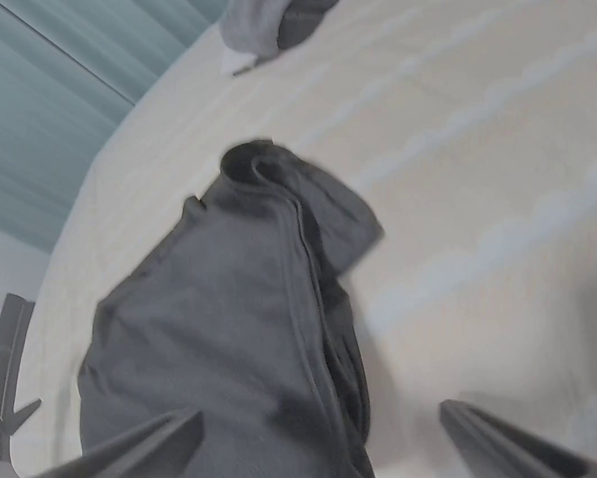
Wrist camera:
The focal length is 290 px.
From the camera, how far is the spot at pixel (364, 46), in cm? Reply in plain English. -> Looking through the camera, the spot at pixel (364, 46) is about 24.2cm away.
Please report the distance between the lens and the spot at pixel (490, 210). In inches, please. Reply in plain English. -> The range from the camera to the spot at pixel (490, 210) is 4.6in.
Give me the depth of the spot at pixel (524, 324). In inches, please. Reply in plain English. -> From the viewpoint of this photo, the spot at pixel (524, 324) is 3.5in away.
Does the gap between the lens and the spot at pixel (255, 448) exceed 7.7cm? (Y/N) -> Y
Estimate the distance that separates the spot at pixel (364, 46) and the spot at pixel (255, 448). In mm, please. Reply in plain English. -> The vector from the spot at pixel (364, 46) to the spot at pixel (255, 448) has a length of 317mm.
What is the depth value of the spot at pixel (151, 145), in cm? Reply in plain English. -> The spot at pixel (151, 145) has a depth from the camera of 54.8cm.
